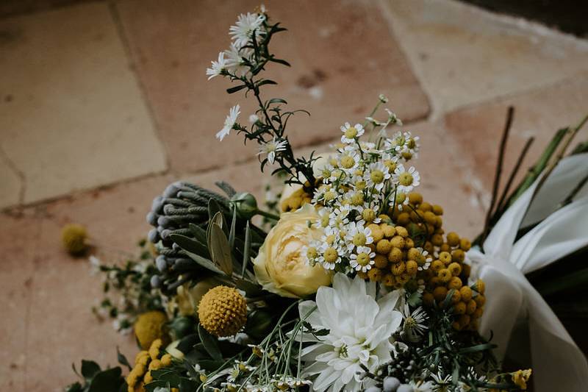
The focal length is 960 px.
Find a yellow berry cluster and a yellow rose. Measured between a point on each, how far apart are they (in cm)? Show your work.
Yellow berry cluster: pixel (445, 263), depth ~ 57.6 cm
Yellow rose: pixel (289, 257), depth ~ 55.6 cm
Difference in the image plane ~ 9.3 cm
Depth difference = 57.6 - 55.6 = 2.0 cm
Distance = sqrt(difference in the image plane**2 + depth difference**2) = sqrt(9.3**2 + 2.0**2) = 9.5 cm
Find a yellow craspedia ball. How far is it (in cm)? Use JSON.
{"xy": [223, 311], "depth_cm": 54.6}
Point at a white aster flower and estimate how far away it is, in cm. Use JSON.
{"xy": [414, 323], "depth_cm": 54.3}
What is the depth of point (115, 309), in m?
0.75
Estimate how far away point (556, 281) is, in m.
0.68
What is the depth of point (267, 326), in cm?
58.2
